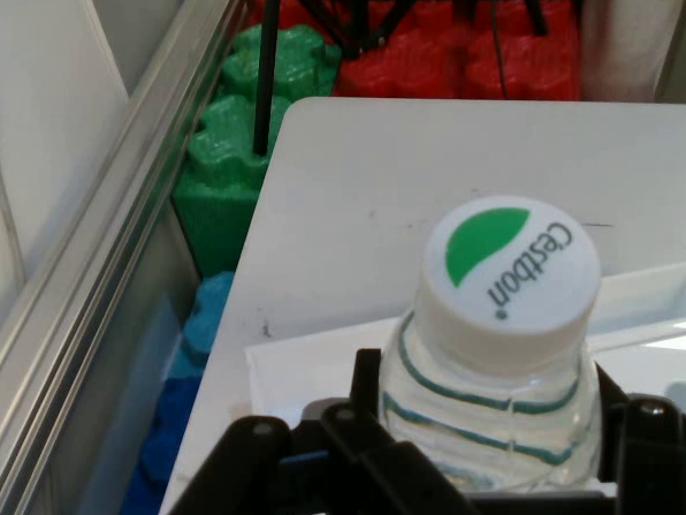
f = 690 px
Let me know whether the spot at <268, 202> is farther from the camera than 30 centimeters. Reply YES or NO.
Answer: YES
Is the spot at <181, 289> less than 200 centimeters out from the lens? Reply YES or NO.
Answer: YES
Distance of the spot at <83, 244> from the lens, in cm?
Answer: approximately 63.4 centimeters
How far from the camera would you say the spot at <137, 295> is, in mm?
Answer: approximately 883 millimeters
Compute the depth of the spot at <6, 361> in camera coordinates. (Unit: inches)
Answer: approximately 22.0 inches
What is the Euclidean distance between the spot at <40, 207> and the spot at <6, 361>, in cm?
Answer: approximately 16.6 centimeters
